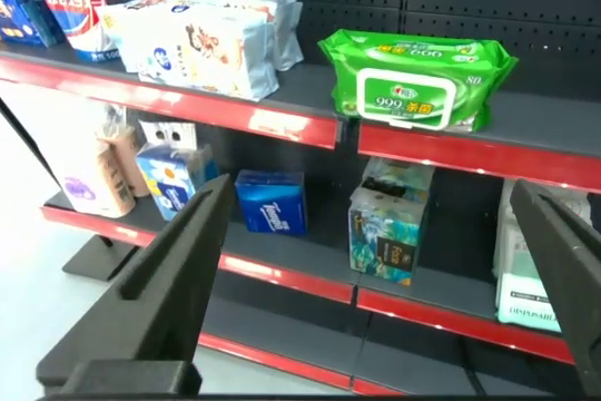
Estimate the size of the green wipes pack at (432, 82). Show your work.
Real span ≈ 18.4 cm
Opposite edges: (337, 76), (496, 87)
Span in the image = √((496 − 337)² + (87 − 76)²) = 159 px
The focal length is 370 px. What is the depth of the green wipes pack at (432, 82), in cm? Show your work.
Depth = focal length × real span ÷ span in the image = 370 × 18.4 ÷ 159 = 42.8 cm
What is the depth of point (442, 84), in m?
0.411
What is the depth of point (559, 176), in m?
0.443
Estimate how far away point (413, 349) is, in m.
1.025
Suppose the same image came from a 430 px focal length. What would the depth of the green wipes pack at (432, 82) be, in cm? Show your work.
Depth = focal length × real span ÷ span in the image = 430 × 18.4 ÷ 159 = 49.8 cm
